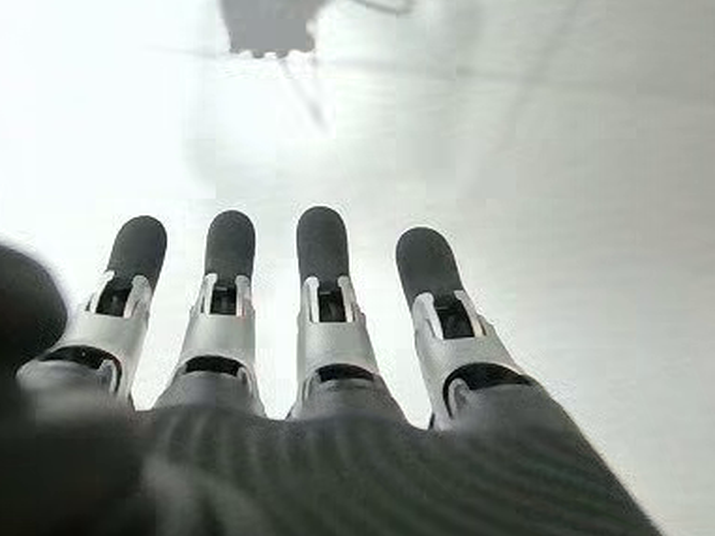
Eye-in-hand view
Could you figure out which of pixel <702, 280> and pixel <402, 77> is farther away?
Pixel <702, 280>
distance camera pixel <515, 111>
50.7 cm
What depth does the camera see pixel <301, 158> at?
50.2 cm
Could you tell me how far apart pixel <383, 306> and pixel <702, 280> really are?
27.1 cm
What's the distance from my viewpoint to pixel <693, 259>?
56.0 cm
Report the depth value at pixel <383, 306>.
55.7 cm
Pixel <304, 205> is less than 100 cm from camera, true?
Yes
